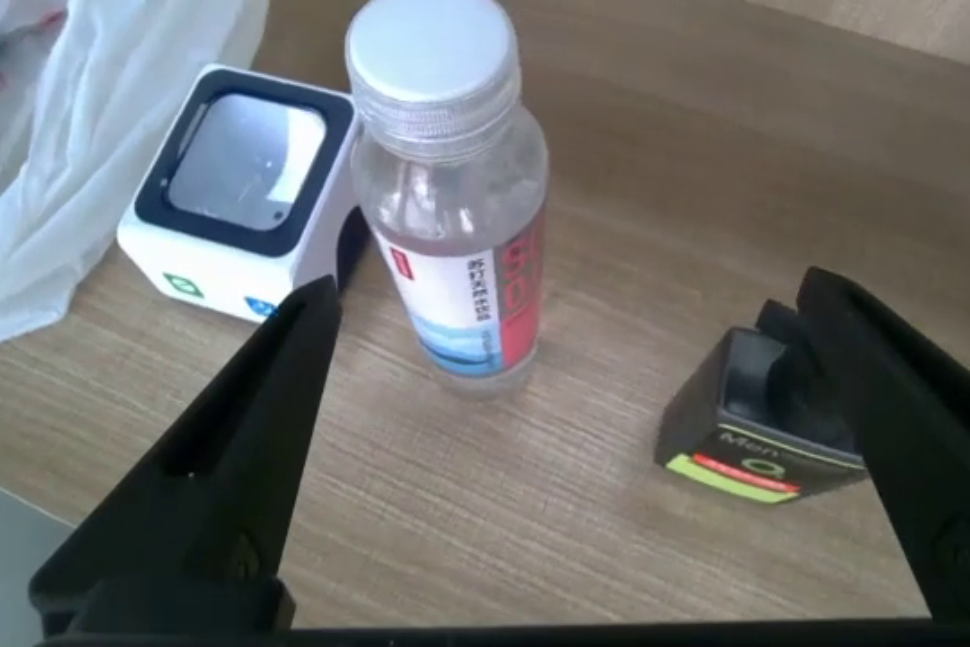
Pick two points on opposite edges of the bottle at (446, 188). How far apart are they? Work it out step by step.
Physical span ≈ 5.3 cm
Endpoints: (356, 193), (546, 183)
Span in the image = √((546 − 356)² + (193 − 183)²) = 190 px
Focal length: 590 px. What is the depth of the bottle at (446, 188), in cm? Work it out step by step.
Depth = focal length × physical span / span in the image = 590 × 5.3 / 190 = 16.5 cm
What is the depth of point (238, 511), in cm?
7.7
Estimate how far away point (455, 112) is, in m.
0.13
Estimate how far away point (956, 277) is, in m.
0.32
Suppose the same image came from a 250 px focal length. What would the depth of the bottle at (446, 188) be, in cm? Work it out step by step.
Depth = focal length × physical span / span in the image = 250 × 5.3 / 190 = 7.0 cm
